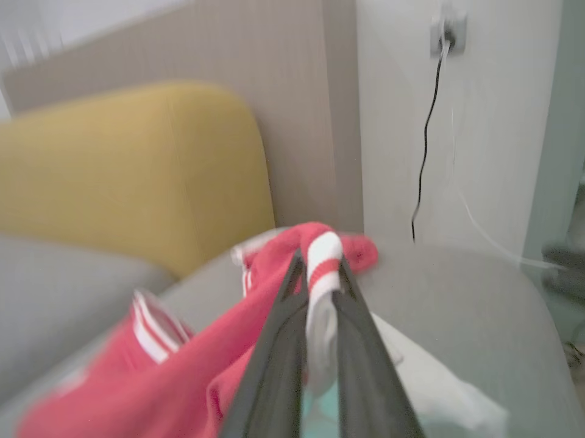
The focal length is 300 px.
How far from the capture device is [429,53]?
2.538ft

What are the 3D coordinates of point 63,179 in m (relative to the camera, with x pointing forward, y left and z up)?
(0.755, 0.553, 0.095)

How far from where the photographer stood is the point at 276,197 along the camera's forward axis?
2.865 ft

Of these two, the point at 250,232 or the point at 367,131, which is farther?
the point at 367,131

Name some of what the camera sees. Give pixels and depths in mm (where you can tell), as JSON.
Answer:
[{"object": "wall socket", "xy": [451, 30], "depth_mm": 722}, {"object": "trailing cable", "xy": [426, 134]}]

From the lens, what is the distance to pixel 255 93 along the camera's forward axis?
791 millimetres

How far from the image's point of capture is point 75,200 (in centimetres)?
75.7

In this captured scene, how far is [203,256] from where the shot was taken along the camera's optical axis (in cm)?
65.1

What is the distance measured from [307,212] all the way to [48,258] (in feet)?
2.033

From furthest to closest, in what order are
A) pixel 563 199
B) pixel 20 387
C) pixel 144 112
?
pixel 563 199 > pixel 144 112 > pixel 20 387

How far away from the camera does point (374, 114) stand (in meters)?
0.894

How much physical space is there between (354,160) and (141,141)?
1.803ft

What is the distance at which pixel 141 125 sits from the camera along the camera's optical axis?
592 mm

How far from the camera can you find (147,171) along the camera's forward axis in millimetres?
606

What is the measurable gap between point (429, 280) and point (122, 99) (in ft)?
2.272

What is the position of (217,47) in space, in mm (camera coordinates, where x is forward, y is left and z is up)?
(791, 190, 440)

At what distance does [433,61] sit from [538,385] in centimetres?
80.0

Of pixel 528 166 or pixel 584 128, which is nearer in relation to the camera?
pixel 584 128
